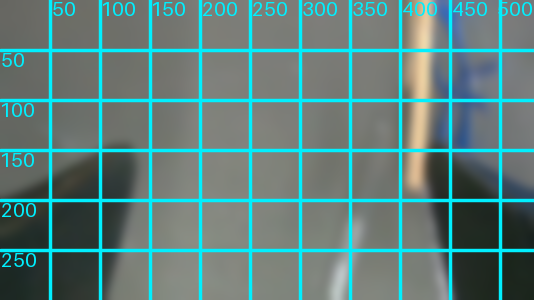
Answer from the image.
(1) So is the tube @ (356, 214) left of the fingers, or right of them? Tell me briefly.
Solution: Right, as far as I can tell.
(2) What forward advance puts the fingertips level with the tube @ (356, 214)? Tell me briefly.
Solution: 110 millimeters in the pointing direction.
